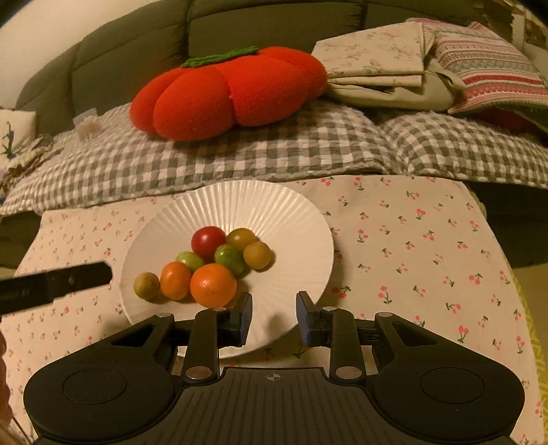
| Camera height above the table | 21 centimeters. |
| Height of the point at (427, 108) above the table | 6 centimeters. |
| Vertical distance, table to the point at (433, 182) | 2 centimeters. |
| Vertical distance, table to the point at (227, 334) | 12 centimeters. |
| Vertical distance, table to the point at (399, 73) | 12 centimeters. |
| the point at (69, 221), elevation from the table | 0 centimeters. |
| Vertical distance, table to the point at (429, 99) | 8 centimeters. |
